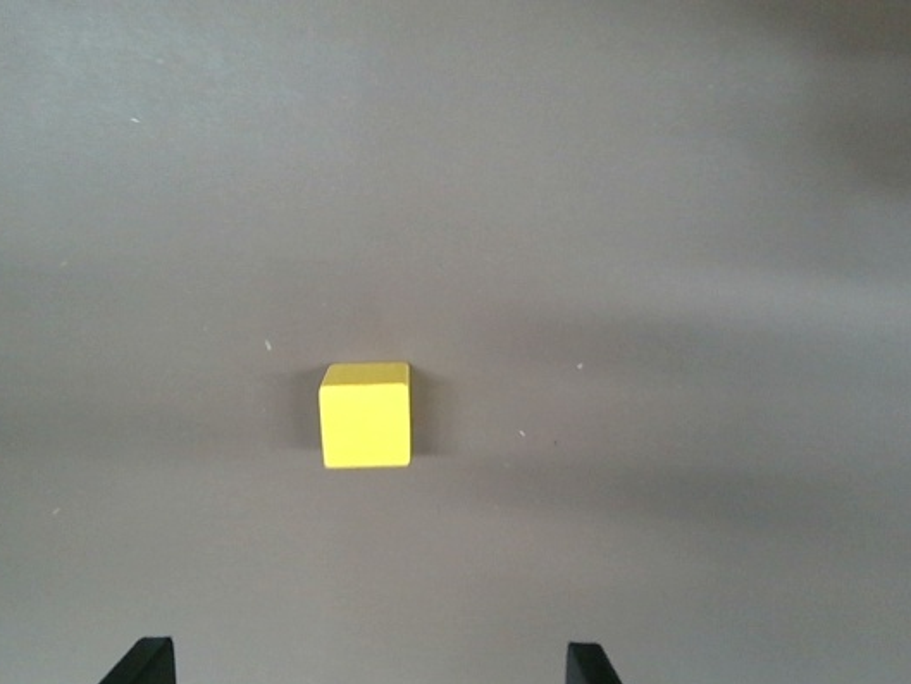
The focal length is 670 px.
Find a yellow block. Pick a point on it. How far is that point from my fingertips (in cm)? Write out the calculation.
Where the fingertips would meet: at (377, 659), depth ≈ 16.4 cm
Yellow block: at (365, 397), depth ≈ 37.0 cm
Ahead = object depth − fingertip depth = 37.0 − 16.4 = 20.6 cm
Right of the fingertips ≈ -2.0 cm
Down from the fingertips ≈ -7.0 cm
Distance = √(ahead² + right² + down²) = √(20.6² + (-2.0)² + (-7.0)²) = 21.8 cm
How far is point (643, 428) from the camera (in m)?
0.421
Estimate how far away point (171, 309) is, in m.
0.404
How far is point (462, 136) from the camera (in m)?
0.367
